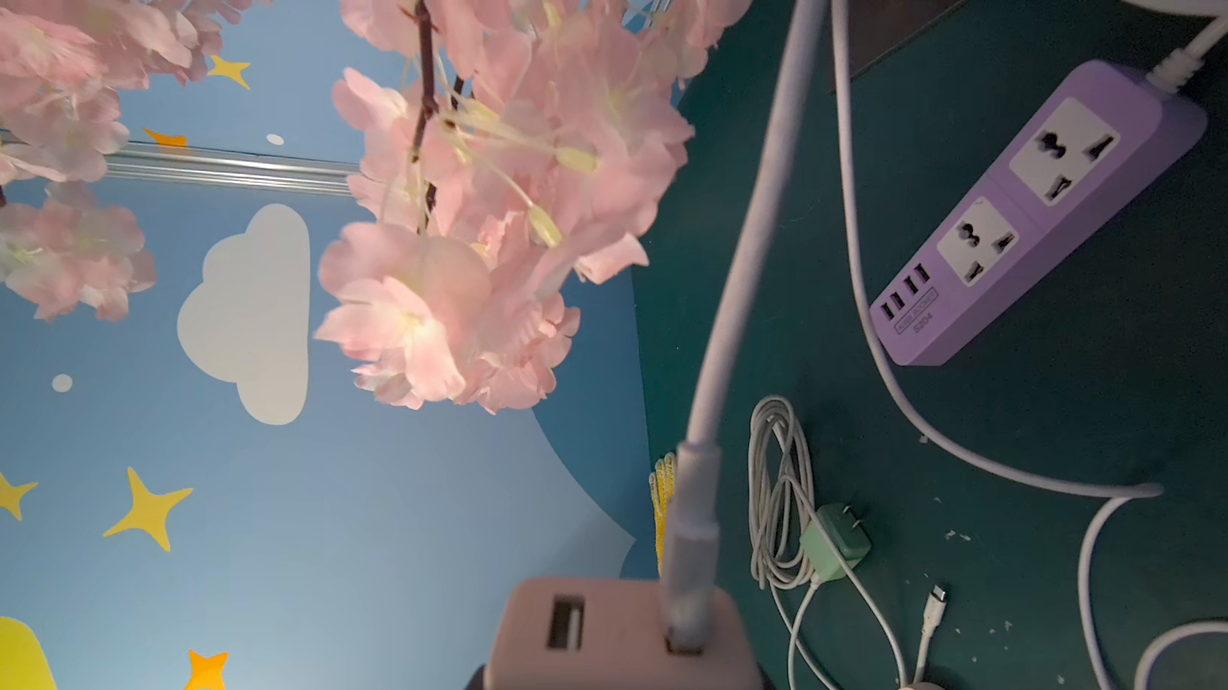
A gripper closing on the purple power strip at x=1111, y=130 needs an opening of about 57 mm.
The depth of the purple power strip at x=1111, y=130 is 218 mm.
